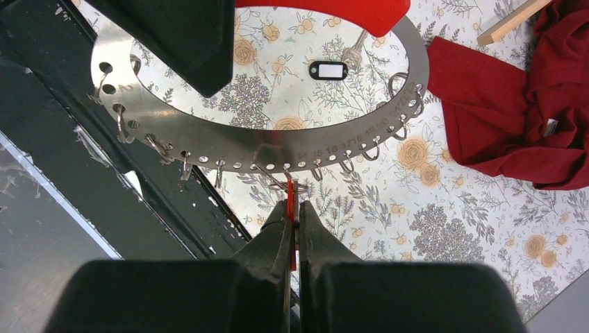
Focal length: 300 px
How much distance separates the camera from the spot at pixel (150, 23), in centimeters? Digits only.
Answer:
8.6
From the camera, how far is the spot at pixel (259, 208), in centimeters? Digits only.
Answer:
36.6
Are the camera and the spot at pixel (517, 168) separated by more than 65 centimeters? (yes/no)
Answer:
no
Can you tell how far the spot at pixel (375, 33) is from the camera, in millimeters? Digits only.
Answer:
111
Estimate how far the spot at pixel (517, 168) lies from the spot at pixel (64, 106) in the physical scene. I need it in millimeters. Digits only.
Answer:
553
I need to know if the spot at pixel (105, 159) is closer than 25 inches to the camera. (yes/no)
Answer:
yes
